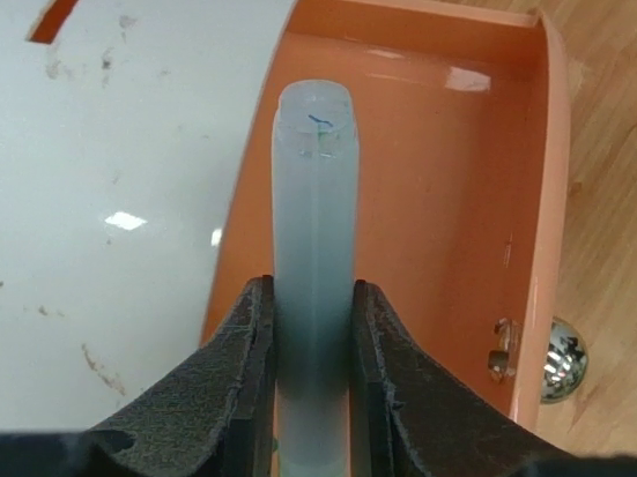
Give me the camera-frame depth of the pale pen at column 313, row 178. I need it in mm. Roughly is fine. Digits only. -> 121
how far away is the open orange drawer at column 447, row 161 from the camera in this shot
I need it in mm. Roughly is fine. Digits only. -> 230
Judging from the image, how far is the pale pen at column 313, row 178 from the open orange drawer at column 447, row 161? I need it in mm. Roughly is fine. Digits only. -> 117
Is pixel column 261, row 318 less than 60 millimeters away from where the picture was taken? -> no
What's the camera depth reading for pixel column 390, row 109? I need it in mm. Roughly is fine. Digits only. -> 235
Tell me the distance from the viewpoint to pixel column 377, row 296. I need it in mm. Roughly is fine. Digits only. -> 134
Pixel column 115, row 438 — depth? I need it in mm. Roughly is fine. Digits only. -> 75
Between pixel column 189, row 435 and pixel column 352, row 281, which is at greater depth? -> pixel column 352, row 281
